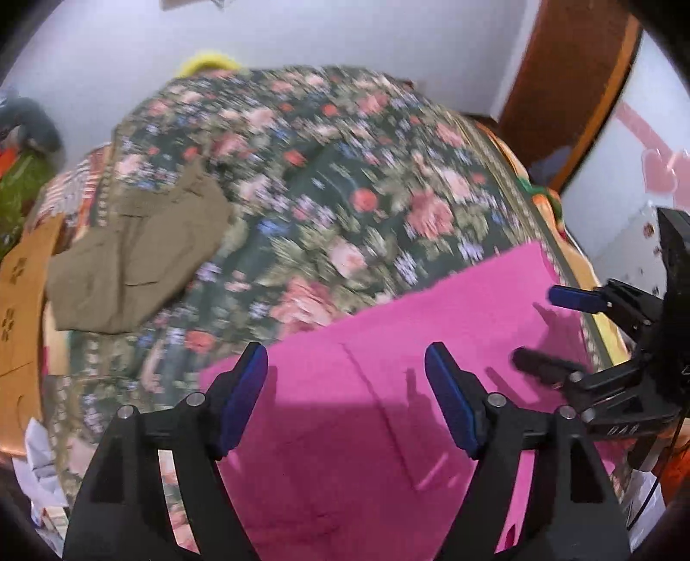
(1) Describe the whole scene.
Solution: A bed with a dark green floral cover stands against a pale wall, with a bright pink cloth and a smaller olive cloth lying on it. A black gripper with dark blue finger pads reaches in from the bottom, and part of another similar gripper shows at the right. A piece of brown cardboard is at the left, and a brown door or panel is at the upper right.
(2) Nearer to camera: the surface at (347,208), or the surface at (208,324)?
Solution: The surface at (208,324) is nearer.
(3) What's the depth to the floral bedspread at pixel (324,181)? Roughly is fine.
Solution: It's roughly 26 cm from the lens.
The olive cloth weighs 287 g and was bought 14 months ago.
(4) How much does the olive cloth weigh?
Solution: The olive cloth weighs 287 g.
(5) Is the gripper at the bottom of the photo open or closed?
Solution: The gripper is open.
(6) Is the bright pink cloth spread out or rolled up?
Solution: The bright pink cloth is spread out.
